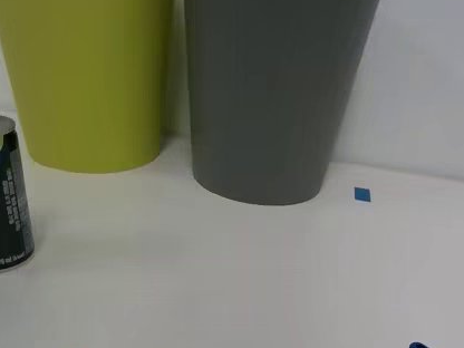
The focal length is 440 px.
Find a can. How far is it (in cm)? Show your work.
Location: (3, 194)
Edge pixels: (7, 117), (7, 268)
Size in the image = 268 - 117 = 151 px
Actual size: about 10.7 cm
Depth = focal length * actual size / size in the image = 440 * 10.7 / 151 = 31.2 cm
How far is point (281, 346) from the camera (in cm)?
28.9
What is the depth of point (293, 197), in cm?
47.4
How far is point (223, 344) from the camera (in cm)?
28.5
